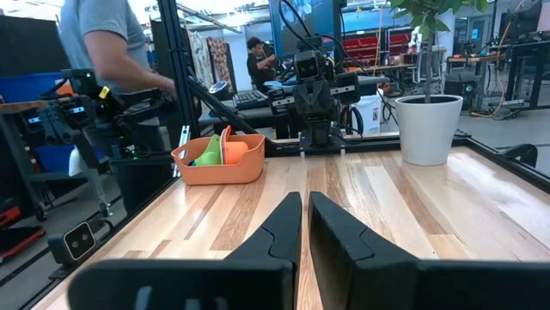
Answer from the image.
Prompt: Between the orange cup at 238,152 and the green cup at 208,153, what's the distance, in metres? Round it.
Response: about 0.07m

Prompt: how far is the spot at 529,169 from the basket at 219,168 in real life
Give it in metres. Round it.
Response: about 0.60m

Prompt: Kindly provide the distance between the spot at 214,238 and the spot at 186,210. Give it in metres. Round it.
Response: about 0.12m

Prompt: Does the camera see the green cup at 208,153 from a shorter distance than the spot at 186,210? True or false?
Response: false

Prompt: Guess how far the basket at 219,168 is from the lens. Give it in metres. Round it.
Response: about 0.61m

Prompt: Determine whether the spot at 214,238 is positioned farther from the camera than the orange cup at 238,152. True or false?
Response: false

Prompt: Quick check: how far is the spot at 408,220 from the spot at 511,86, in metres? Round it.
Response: about 5.20m

